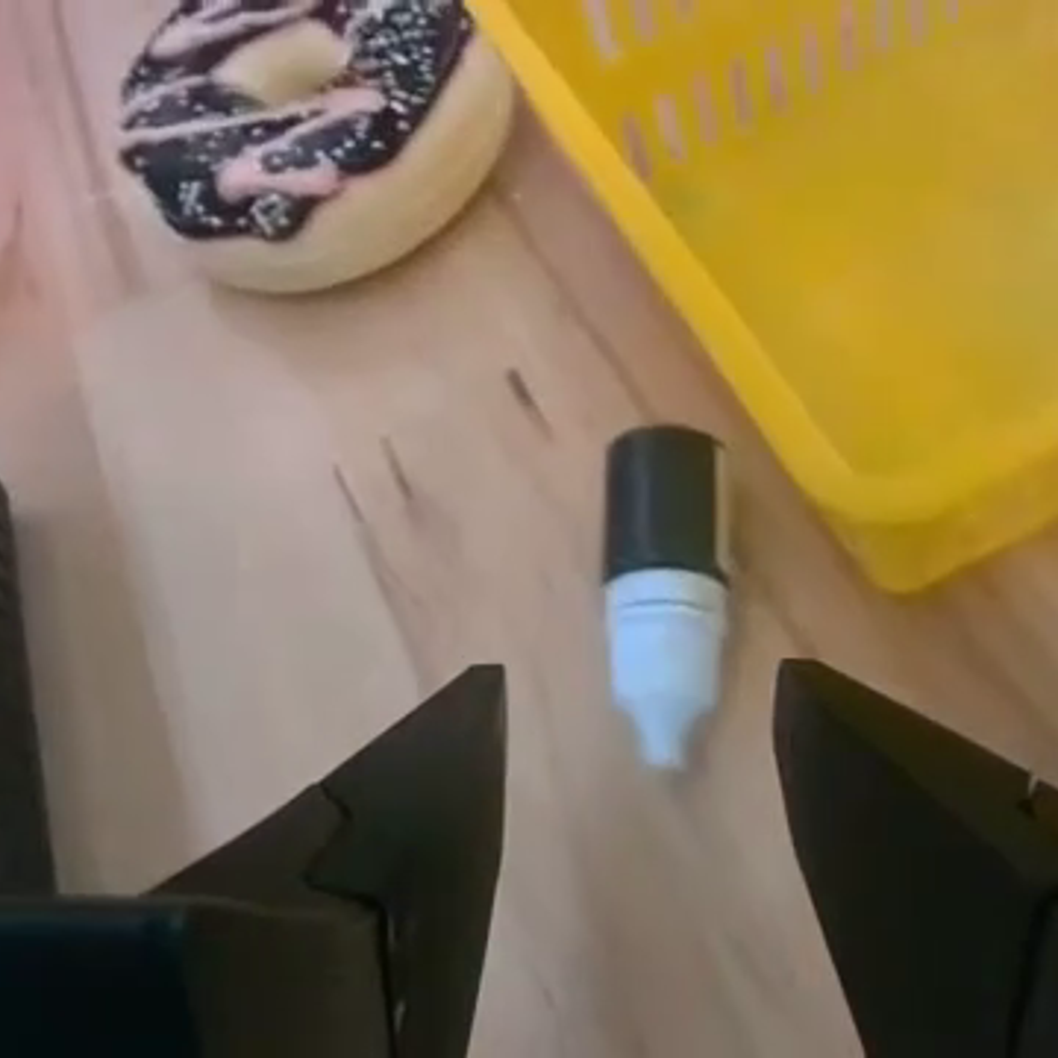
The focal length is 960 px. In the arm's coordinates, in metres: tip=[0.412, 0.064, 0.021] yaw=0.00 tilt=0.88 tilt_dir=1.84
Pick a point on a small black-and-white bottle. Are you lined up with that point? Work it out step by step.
Small black-and-white bottle: at (662, 574)
Spot straight below the gripper: (705, 770)
Gap right in the image ~ -0.001 m
Gap up in the image ~ 0.024 m
Image right, in the arm's axes = (cos(yaw), sin(yaw)) = (cos(0.00), sin(0.00)) = (1.000, 0.000)
Image up, in the arm's axes = (-sin(yaw), cos(yaw)) = (0.000, 1.000)
Move = gap right * image right + gap up * image up = -0.001 * (1.000, 0.000) + 0.024 * (0.000, 1.000) = (-0.001, 0.024) m
Target = tip + move = (0.412, 0.064) + (-0.001, 0.024) = (0.411, 0.088) m
Distance to move = sqrt((-0.001)**2 + 0.024**2) = 0.024 m
Lined up (within 0.02 m)? 0.024 >= 0.02, so no
